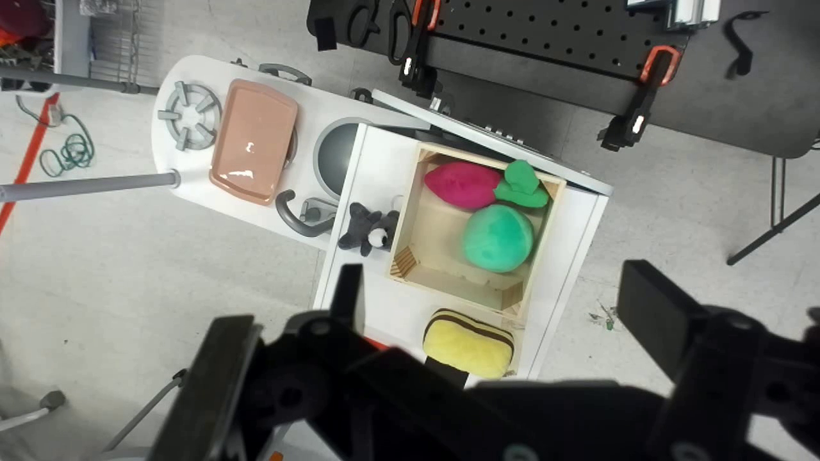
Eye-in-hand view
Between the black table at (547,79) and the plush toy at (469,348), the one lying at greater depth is the black table.
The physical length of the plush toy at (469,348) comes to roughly 0.089 m.
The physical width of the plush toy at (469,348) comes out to 0.052 m.
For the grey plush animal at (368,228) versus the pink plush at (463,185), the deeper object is the grey plush animal.
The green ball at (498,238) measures 0.062 m across.
